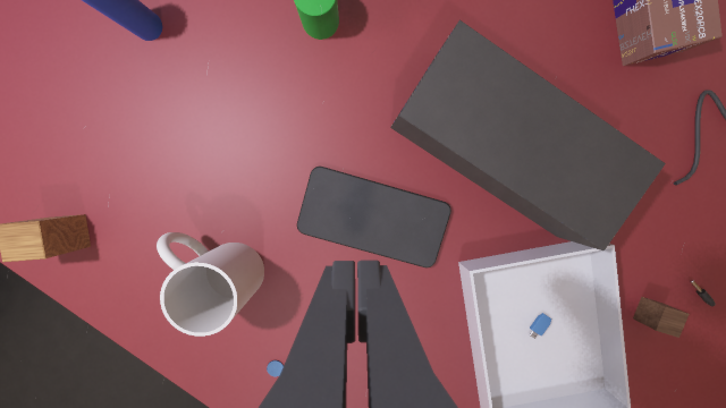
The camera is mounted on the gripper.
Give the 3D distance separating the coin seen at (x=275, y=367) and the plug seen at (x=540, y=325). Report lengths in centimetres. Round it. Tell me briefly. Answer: About 31 cm, straight-line.
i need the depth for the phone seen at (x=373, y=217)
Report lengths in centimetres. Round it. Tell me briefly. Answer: I'd say 34 cm.
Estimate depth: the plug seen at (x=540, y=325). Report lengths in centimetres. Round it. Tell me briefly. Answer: Approximately 35 cm.
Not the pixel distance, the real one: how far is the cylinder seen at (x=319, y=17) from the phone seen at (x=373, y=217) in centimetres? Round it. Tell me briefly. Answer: Approximately 20 cm.
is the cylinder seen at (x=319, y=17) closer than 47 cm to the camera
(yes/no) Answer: yes
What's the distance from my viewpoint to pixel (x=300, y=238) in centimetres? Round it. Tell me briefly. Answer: Pixel (x=300, y=238) sits about 35 cm away.
